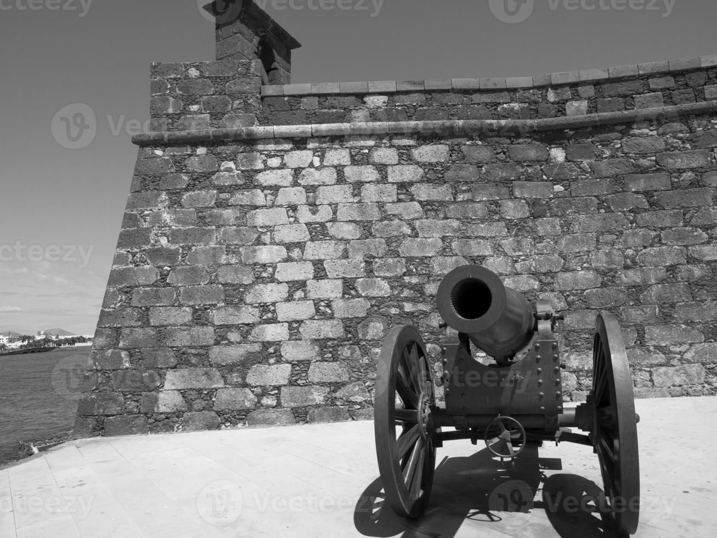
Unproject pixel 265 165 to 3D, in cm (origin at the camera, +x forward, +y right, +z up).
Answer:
(607, -110, 123)

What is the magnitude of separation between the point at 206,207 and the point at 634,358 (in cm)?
517

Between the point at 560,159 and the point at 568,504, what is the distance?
4367 mm

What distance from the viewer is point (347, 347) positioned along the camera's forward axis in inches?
224

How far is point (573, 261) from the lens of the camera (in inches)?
231

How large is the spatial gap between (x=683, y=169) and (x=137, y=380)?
263 inches

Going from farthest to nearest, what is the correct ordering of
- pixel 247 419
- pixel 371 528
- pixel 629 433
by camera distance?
pixel 247 419
pixel 371 528
pixel 629 433

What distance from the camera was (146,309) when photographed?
227 inches

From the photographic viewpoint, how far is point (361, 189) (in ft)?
19.7

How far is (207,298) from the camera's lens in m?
5.78

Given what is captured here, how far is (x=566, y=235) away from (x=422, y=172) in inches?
71.9

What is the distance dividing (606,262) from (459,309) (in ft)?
13.2

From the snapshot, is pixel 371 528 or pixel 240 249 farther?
pixel 240 249

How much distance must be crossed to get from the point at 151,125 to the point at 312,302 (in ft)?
9.64

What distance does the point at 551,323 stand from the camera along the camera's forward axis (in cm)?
303

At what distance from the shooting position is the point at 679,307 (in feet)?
18.9

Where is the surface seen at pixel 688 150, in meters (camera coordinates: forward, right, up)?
(6.02, 3.89, 1.39)

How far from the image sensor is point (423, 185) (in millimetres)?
6035

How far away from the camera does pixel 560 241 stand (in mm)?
5918

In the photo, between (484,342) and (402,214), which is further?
(402,214)

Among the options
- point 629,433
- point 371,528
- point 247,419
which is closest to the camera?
point 629,433

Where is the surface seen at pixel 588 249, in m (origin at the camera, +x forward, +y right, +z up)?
(5.88, 2.65, 0.22)

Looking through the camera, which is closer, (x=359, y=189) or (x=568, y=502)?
(x=568, y=502)
